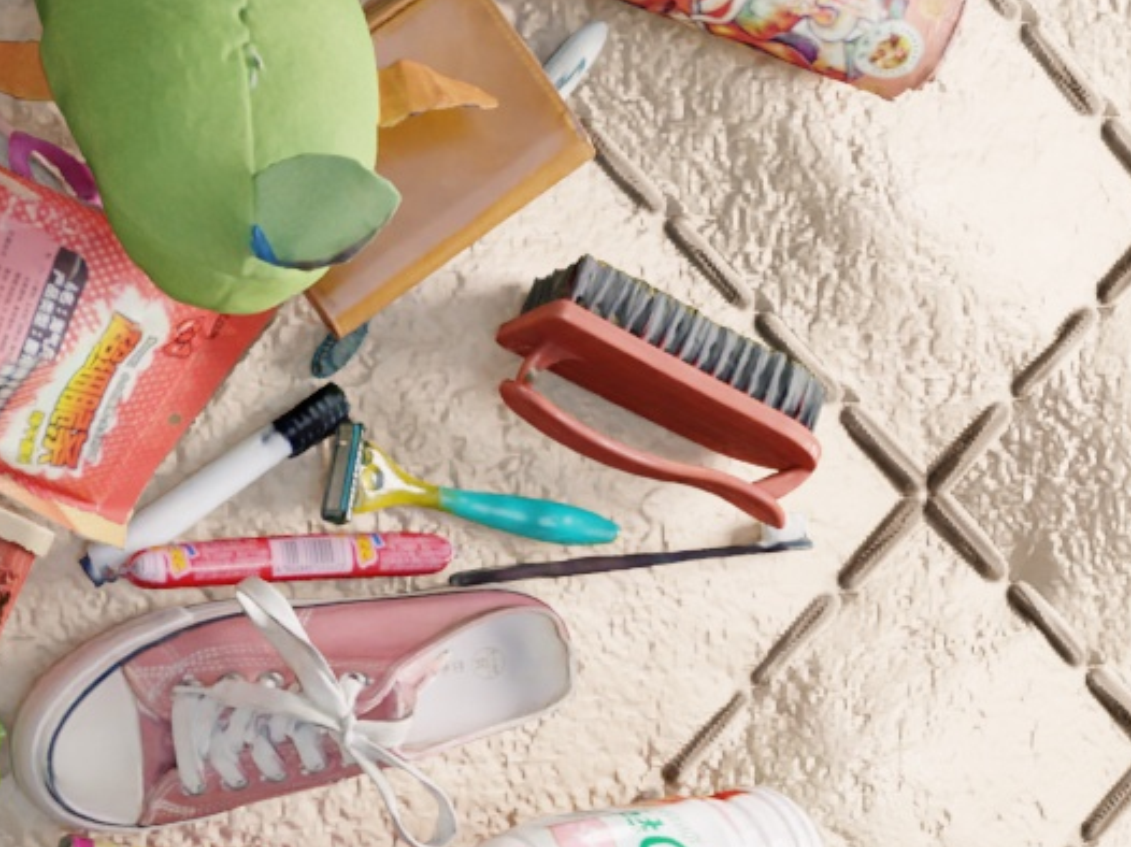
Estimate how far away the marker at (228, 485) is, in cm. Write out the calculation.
Edges: (85, 574), (346, 397)
Real size across the line of sight: about 13.0 cm
Size in the image = sqrt((346 - 85)^2 + (574 - 397)^2) = 315 px
Focal length: about 1970 px
Distance from the camera = focal length * real size / size in the image = 1970 * 13.0 / 315 = 81.3 cm
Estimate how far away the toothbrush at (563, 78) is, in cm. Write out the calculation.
Edges: (605, 23), (311, 375)
Real size across the line of sight: about 19.0 cm
Size in the image = sqrt((605 - 311)^2 + (375 - 23)^2) = 459 px
Distance from the camera = focal length * real size / size in the image = 1970 * 19.0 / 459 = 81.5 cm
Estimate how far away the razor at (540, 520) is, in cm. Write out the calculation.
Edges: (323, 499), (619, 526)
Real size across the line of sight: about 12.5 cm
Size in the image = sqrt((619 - 323)^2 + (526 - 499)^2) = 297 px
Distance from the camera = focal length * real size / size in the image = 1970 * 12.5 / 297 = 82.9 cm
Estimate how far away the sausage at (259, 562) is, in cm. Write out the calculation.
Edges: (111, 567), (455, 549)
Real size across the line of sight: about 14.2 cm
Size in the image = sqrt((455 - 111)^2 + (567 - 549)^2) = 344 px
Distance from the camera = focal length * real size / size in the image = 1970 * 14.2 / 344 = 81.3 cm
